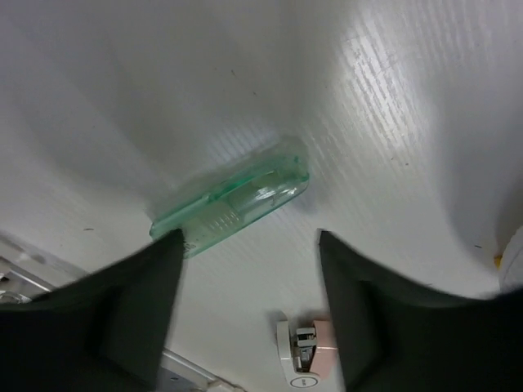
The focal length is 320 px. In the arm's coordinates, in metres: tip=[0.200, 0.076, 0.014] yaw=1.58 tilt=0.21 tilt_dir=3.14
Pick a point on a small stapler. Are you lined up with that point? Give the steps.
Small stapler: at (310, 359)
Where the gripper would land: (250, 228)
Error right in the image: about 0.038 m
Error up in the image: about -0.125 m
Image right, in the arm's axes = (cos(yaw), sin(yaw)) = (cos(1.58), sin(1.58)) = (-0.009, 1.000)
Image up, in the arm's axes = (-sin(yaw), cos(yaw)) = (-1.000, -0.009)
Move = error right * image right + error up * image up = 0.038 * (-0.009, 1.000) + (-0.125) * (-1.000, -0.009) = (0.125, 0.039) m
New position = tip + move = (0.200, 0.076) + (0.125, 0.039) = (0.325, 0.115) m
Length of the move = sqrt(0.125^2 + 0.039^2) = 0.131 m
Lined up (within 0.02 m)? 0.131 >= 0.02, so no
